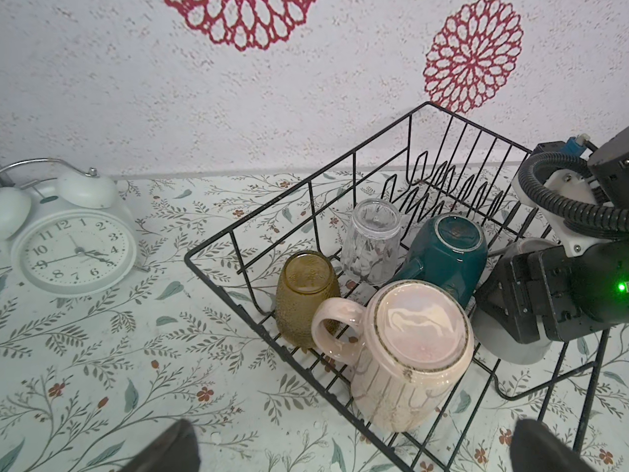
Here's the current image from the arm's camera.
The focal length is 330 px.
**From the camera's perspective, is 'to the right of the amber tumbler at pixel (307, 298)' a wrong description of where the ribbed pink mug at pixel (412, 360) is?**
no

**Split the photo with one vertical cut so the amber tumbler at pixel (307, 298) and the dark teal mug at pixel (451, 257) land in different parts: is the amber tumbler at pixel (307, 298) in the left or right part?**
left

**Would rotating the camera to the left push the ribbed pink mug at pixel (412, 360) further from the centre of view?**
yes

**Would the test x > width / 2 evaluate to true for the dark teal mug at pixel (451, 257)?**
yes

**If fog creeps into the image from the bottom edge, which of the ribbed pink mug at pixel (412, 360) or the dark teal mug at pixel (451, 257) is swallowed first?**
the ribbed pink mug

